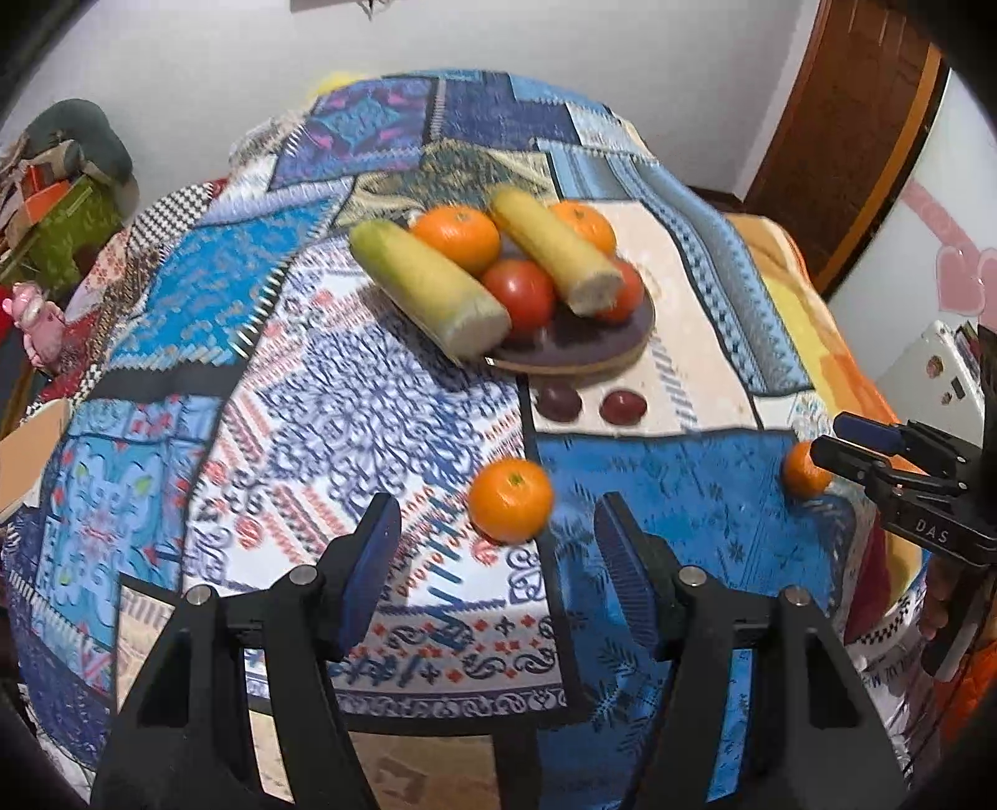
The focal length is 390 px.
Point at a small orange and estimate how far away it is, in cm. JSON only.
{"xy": [510, 499], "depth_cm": 14.2}
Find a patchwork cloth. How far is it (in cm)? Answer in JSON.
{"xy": [265, 392], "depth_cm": 18.9}
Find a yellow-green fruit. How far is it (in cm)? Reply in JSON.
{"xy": [448, 304], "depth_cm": 17.1}
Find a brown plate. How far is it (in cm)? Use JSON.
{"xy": [576, 344], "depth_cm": 23.8}
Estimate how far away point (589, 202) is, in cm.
37.6
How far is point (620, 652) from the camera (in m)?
0.12
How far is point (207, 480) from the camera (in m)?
0.15
